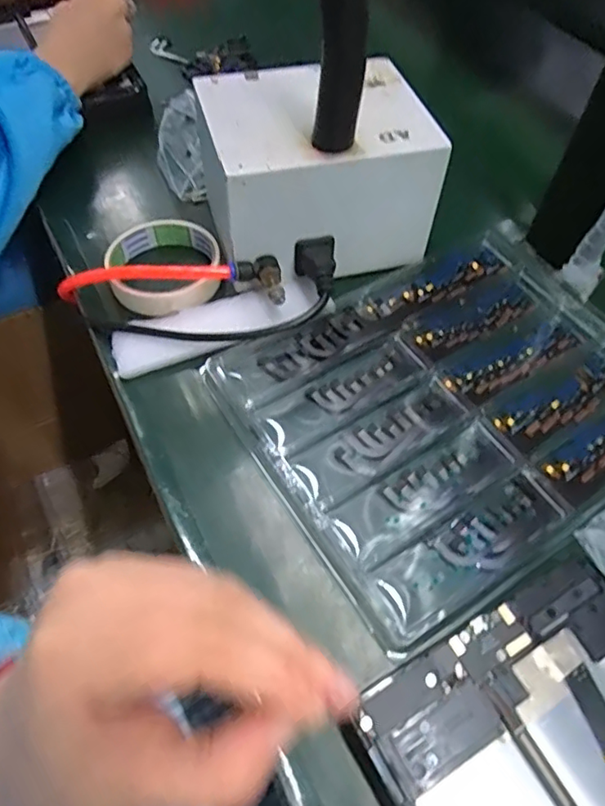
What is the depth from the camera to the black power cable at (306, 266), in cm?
39.3
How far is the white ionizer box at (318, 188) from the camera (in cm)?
42.8
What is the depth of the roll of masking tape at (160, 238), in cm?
43.3
